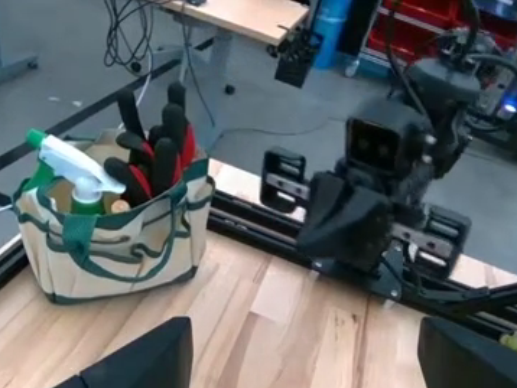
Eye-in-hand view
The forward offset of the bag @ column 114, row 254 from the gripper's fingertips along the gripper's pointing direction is 31.4 cm.
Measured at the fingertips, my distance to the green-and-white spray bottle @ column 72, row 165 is 37.7 cm.
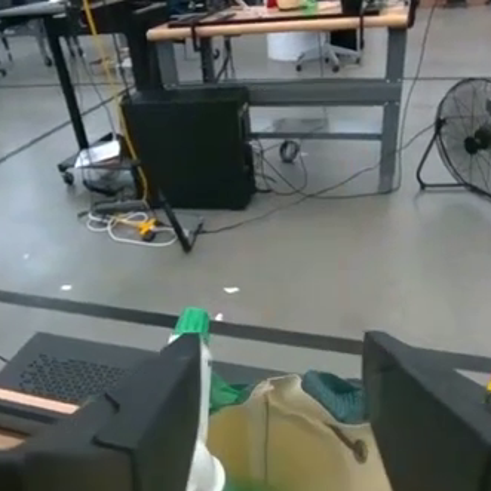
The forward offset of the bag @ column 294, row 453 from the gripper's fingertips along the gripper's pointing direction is 5.7 cm.
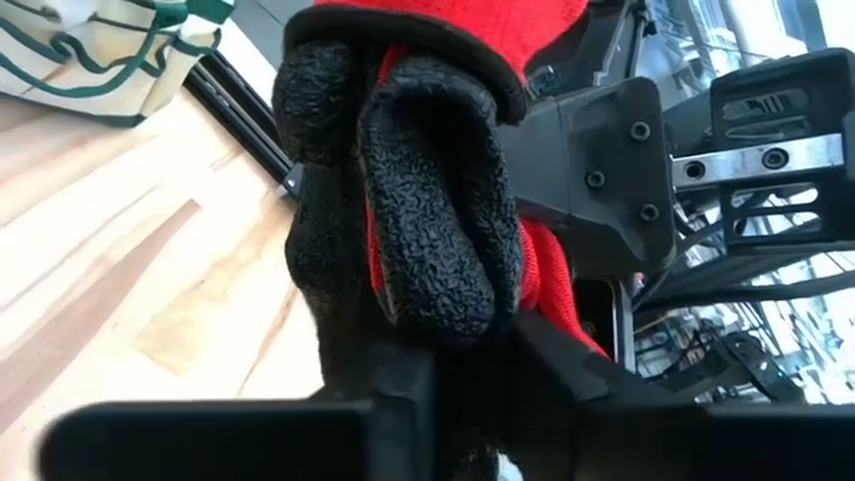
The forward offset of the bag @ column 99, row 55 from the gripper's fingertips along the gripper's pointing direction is 22.1 cm.
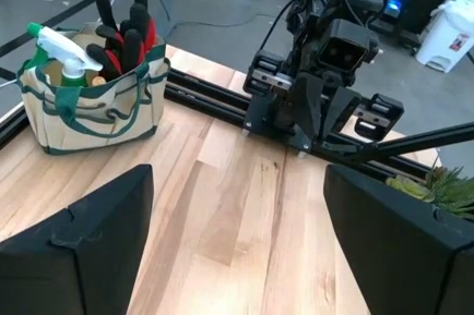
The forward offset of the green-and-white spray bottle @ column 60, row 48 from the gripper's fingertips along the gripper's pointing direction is 32.8 cm.
